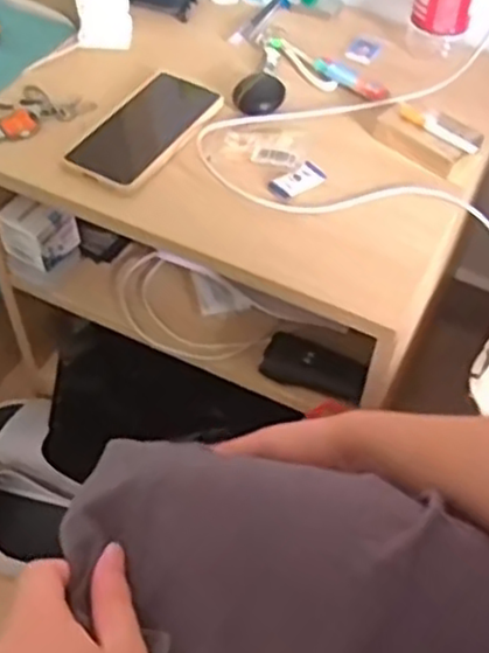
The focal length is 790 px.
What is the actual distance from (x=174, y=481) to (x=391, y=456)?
162mm

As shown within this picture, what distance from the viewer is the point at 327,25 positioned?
88.4 cm

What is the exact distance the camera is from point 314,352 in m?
0.80

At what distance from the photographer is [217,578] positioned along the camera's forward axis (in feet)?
1.28

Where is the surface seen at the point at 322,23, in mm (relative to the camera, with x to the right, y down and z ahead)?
(89, -341, 883)

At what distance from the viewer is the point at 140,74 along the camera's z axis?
2.706 ft

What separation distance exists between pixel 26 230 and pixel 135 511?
0.47m

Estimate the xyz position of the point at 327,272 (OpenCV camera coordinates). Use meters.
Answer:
(0.070, -0.045, 0.657)

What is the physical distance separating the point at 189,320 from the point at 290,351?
0.12 m

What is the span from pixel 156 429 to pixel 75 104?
0.38 m

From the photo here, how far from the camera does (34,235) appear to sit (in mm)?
815

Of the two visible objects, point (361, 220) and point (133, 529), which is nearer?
point (133, 529)

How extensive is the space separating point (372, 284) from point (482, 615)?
0.34m

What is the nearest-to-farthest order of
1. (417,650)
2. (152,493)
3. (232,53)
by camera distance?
(417,650) → (152,493) → (232,53)

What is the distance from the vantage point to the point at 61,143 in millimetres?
746

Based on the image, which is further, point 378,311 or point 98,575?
point 378,311

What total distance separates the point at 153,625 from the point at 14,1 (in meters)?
0.92

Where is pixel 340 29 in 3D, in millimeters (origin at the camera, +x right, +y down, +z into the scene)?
(108, -333, 878)

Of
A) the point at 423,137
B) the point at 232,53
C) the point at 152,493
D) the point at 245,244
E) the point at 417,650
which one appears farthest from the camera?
the point at 232,53

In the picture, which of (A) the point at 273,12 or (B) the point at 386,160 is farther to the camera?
(A) the point at 273,12

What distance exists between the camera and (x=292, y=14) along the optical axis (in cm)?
88.5

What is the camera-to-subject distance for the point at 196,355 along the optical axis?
2.723ft

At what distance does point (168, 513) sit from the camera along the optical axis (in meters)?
0.41
